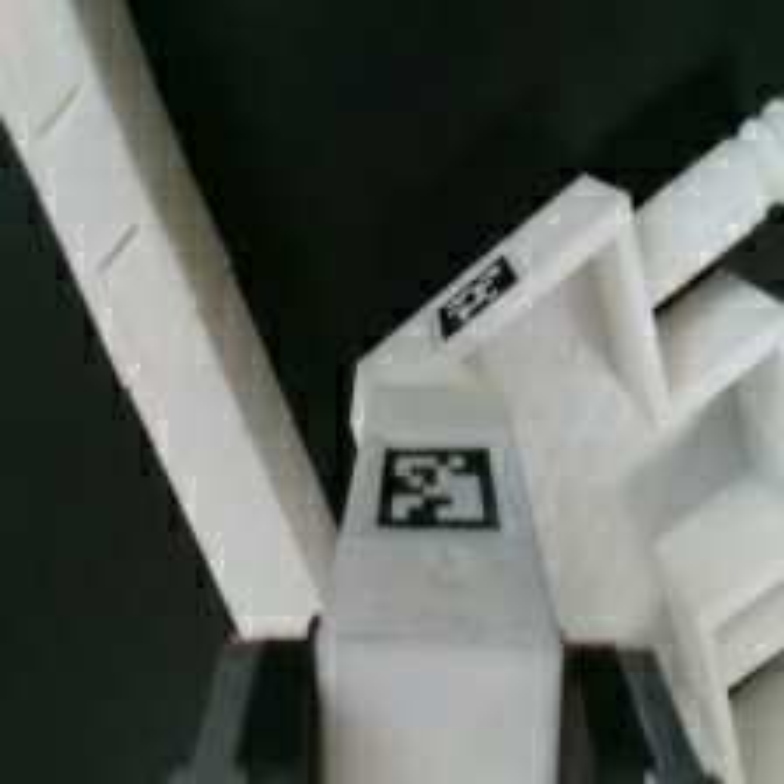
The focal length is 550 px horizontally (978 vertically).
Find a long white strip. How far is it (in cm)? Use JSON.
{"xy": [78, 103], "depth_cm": 12.1}
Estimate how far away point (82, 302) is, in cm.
16.0
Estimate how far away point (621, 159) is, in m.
0.15
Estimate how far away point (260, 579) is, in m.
0.14
